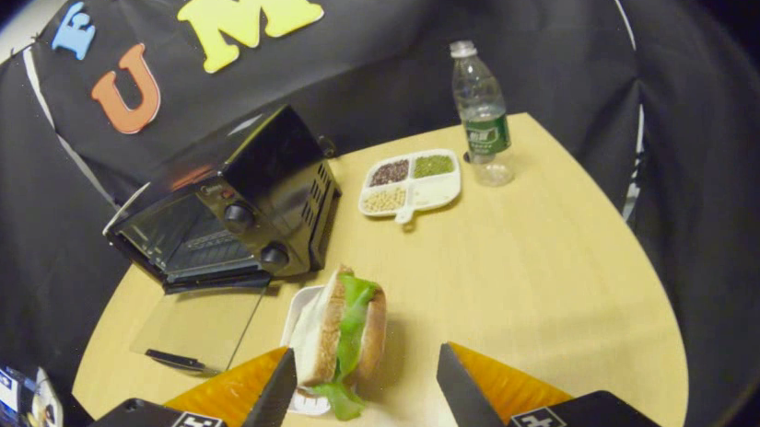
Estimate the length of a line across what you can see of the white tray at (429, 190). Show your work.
Actual size ≈ 16.2 cm
Edge pixels: (359, 198), (460, 176)
Apparent size = √((460 - 359)² + (198 - 176)²) = 103 px
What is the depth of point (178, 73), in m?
0.611
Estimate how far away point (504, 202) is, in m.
0.353
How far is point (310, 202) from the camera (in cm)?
41.0
